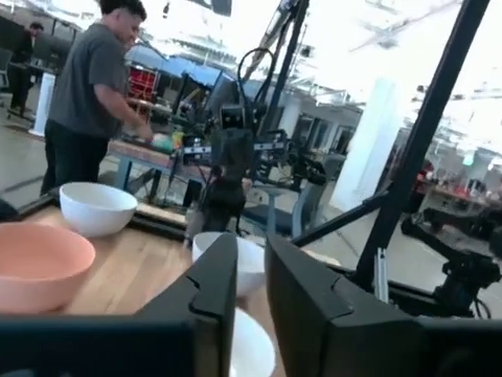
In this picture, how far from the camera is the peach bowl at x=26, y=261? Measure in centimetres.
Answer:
47.8
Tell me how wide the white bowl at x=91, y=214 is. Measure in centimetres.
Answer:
13.5
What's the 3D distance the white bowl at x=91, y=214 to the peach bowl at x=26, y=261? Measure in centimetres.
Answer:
15.7
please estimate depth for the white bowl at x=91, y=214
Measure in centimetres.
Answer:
61.9
